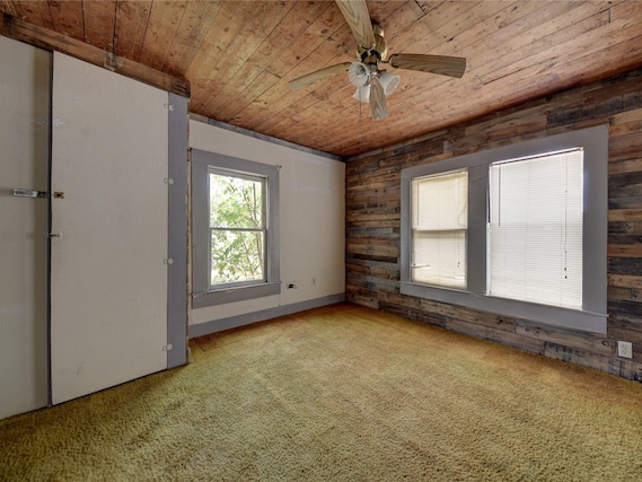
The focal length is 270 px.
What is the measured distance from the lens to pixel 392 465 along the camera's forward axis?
1389 millimetres

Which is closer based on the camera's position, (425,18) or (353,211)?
(425,18)

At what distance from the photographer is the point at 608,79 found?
2.15 m

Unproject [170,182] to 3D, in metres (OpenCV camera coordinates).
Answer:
(-1.27, -0.50, 2.41)

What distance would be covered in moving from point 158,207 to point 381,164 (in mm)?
2977

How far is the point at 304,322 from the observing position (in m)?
3.61

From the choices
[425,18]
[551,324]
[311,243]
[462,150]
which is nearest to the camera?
[425,18]

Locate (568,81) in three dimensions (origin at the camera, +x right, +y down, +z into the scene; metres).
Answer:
(2.12, -1.36, 2.24)

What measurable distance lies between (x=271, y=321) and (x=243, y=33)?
120 inches

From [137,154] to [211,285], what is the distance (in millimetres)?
1617

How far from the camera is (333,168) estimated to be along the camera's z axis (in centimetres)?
448

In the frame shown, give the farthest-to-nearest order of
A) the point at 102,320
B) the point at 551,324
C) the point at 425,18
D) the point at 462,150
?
1. the point at 462,150
2. the point at 551,324
3. the point at 102,320
4. the point at 425,18

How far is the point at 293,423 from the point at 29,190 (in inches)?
89.2

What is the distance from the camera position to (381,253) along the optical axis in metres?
4.07

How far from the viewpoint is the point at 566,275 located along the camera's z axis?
2.40m

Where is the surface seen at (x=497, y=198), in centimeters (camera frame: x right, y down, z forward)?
(191, -46, 286)

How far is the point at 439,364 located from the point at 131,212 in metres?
2.90

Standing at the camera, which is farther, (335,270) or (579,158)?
(335,270)

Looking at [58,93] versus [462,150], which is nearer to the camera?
[58,93]

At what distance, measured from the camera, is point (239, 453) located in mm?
1507

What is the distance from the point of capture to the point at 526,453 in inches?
56.2

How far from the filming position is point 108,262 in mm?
2125

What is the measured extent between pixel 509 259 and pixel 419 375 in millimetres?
1582
